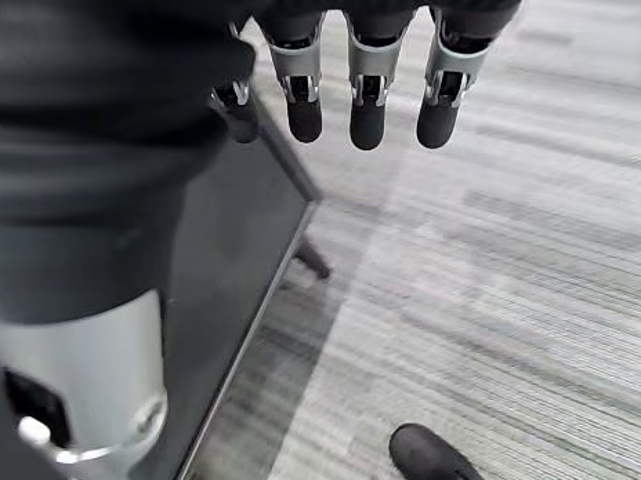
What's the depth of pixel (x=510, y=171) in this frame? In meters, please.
0.662 meters
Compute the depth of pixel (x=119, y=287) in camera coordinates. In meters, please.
0.067 meters
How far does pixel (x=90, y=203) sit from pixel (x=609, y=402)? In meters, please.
0.629 meters
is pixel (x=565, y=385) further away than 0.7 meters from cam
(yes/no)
no
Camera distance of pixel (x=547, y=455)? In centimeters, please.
51.6 centimeters
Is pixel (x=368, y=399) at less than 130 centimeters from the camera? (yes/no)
yes
